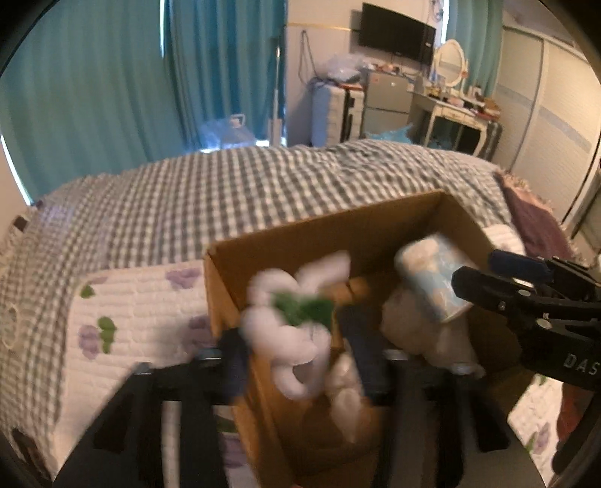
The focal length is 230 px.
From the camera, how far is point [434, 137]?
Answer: 5.8 feet
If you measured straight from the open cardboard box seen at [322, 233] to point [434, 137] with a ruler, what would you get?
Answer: 7.7 feet
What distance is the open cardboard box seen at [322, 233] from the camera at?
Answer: 0.5 feet
